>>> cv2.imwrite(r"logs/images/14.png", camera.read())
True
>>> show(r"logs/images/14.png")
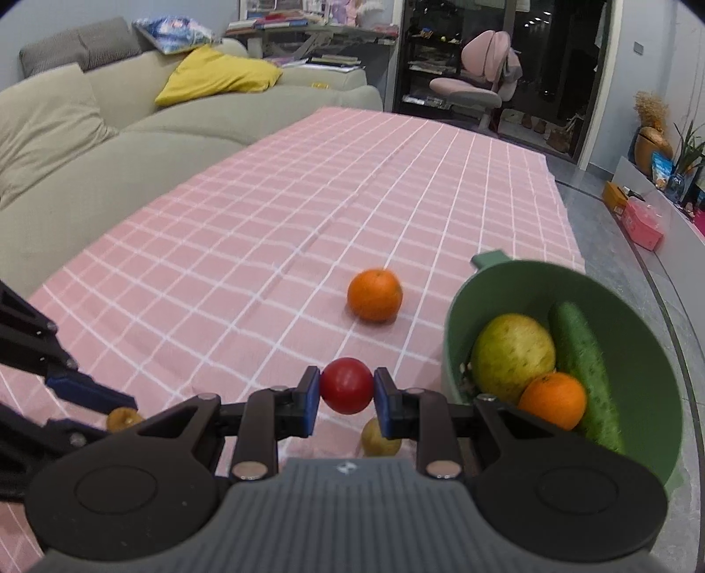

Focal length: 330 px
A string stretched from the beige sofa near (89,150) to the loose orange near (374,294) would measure 917 millimetres.
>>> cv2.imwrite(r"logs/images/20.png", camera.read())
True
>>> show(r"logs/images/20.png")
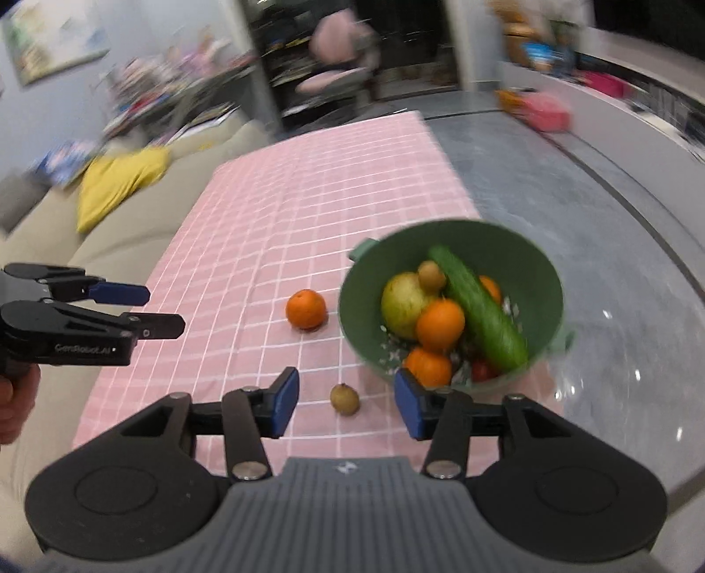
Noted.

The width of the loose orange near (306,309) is 49 millimetres.
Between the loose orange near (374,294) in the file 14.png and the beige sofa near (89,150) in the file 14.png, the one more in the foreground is the loose orange.
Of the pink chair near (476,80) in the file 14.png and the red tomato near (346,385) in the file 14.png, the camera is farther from the pink chair.
